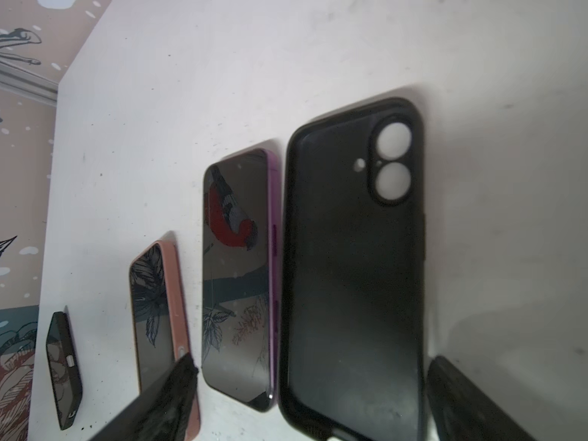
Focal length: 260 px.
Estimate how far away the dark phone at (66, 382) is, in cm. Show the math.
Real size ≈ 15.3 cm
Edge pixels: (54, 313), (73, 421)
Size in pixels = √((73 − 54)² + (421 − 313)²) = 110 px
Distance = focal length × real size / size in pixels = 260 × 15.3 / 110 = 36.2 cm
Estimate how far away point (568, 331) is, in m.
0.083
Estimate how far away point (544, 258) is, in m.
0.088
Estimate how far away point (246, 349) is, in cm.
15.9
